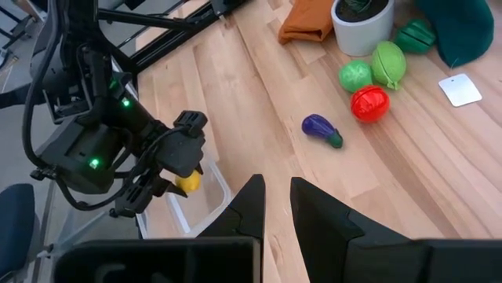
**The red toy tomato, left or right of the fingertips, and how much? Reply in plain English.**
Measured left/right from the fingertips, the red toy tomato sits 16.7 cm right.

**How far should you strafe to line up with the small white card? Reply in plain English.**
Laterally, the small white card lies away from the gripper tips by 29.7 cm right.

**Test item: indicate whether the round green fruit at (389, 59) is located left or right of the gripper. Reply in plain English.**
In this image, the round green fruit at (389, 59) sits on the gripper's right.

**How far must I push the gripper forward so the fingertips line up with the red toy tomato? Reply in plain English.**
The red toy tomato lies ahead of the gripper tips, along the gripper axis, by 27.2 cm.

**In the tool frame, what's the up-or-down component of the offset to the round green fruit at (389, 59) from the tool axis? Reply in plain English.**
According to the wrist camera, the round green fruit at (389, 59) sits relative to the claw's center line at 4.1 cm up.

